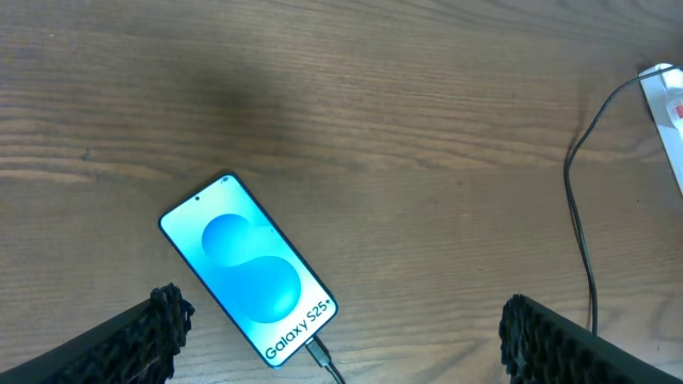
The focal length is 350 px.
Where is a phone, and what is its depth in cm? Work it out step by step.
Pixel: (269, 291)
Endpoints: (193, 195), (307, 339)
Size in the image = sqrt((307 - 193)**2 + (339 - 195)**2) = 184 px
Real size ~ 15.4 cm
Distance from the camera = focal length * real size / size in the image = 350 * 15.4 / 184 = 29.3 cm
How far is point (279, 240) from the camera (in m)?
0.302
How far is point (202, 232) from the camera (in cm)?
28.7
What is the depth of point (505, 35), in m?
0.465
